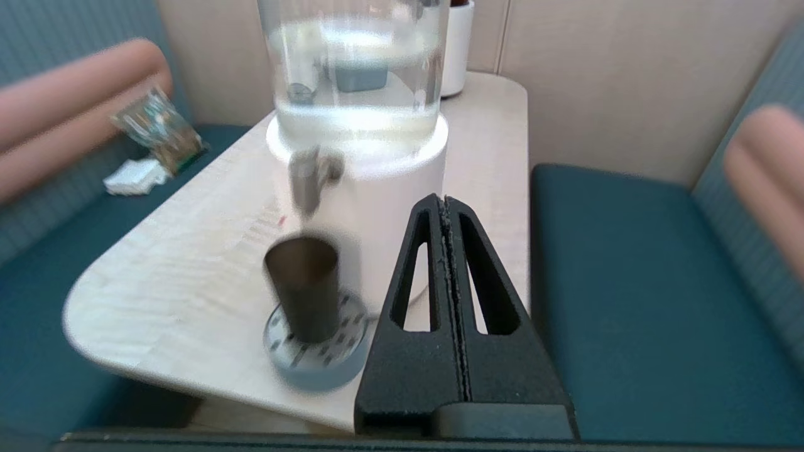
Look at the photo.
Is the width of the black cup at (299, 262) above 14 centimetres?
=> nope
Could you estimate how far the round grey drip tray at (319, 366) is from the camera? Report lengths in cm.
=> 44.7 centimetres
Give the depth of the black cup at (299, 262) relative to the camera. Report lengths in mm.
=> 452 millimetres
